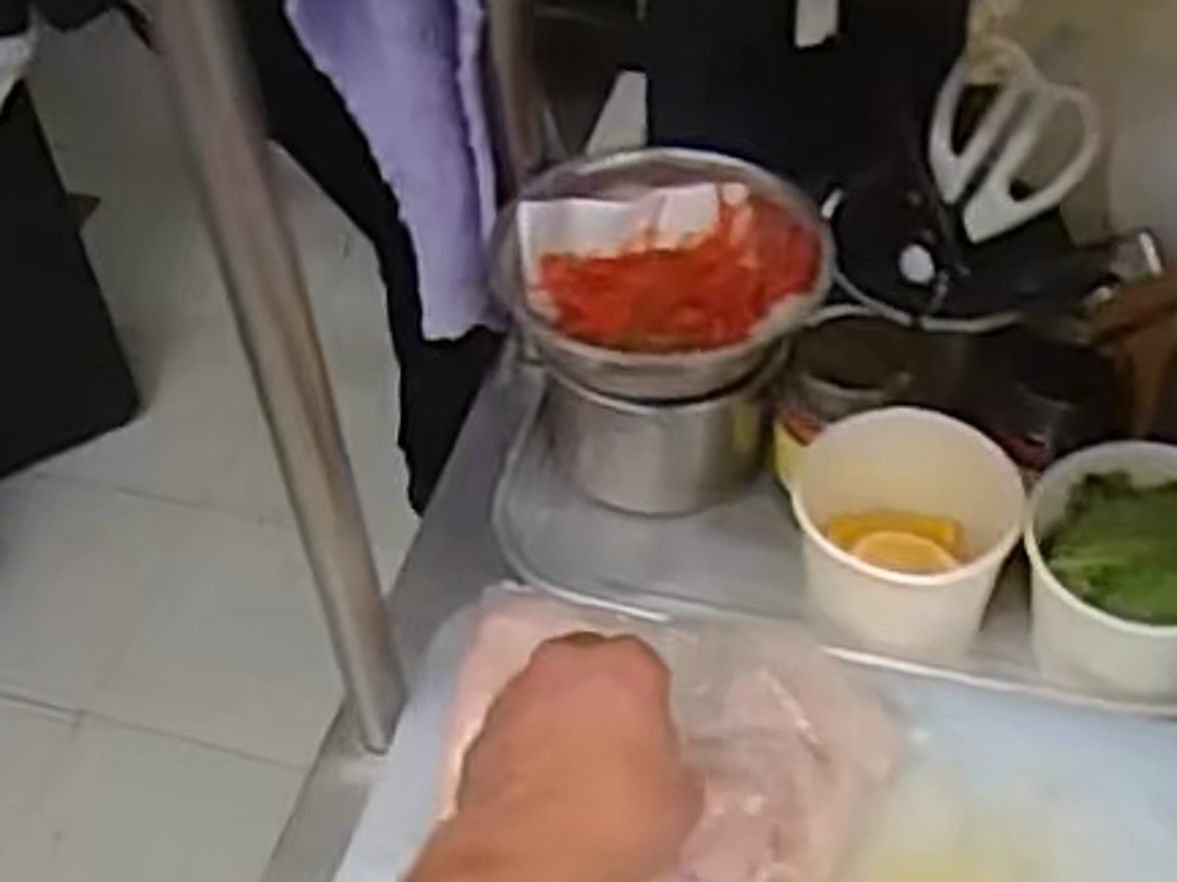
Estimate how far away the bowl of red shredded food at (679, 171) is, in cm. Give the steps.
Edges: (492, 272), (831, 272)
Real span ≈ 15.5 cm
Span in pixels = 831 - 492 = 339 px
Focal length ≈ 1630 px
Depth = focal length × real span / span in pixels = 1630 × 15.5 / 339 = 74.5 cm
